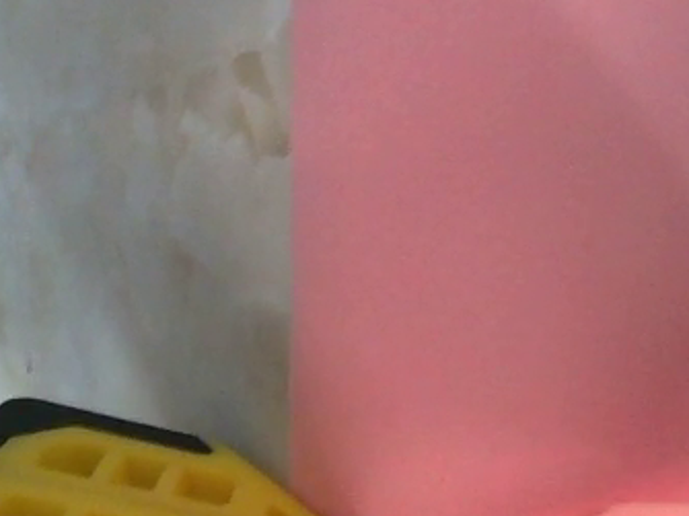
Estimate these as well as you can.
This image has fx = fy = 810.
Less than 0.4 m from the camera: is that where pixel <171, 241> is?
Answer:
Yes
Less than 0.2 m from the camera: is that where pixel <439, 210> is?
Answer:
Yes
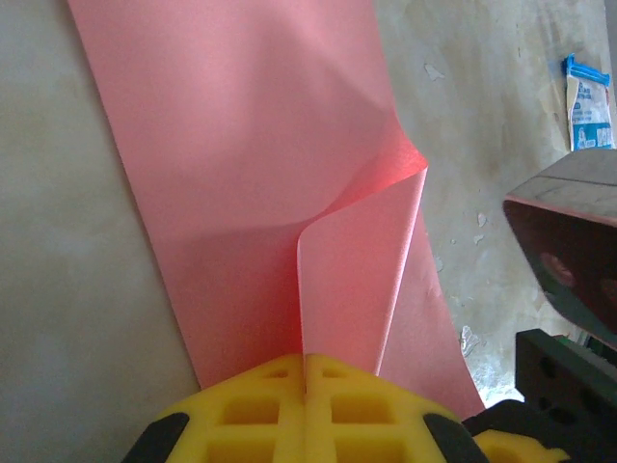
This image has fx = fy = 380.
Less than 0.13 m from the camera: is that where pixel <80, 377> is?
Answer:
Yes
Less than 0.09 m from the camera: is that where pixel <462, 102> is?
Answer:
No
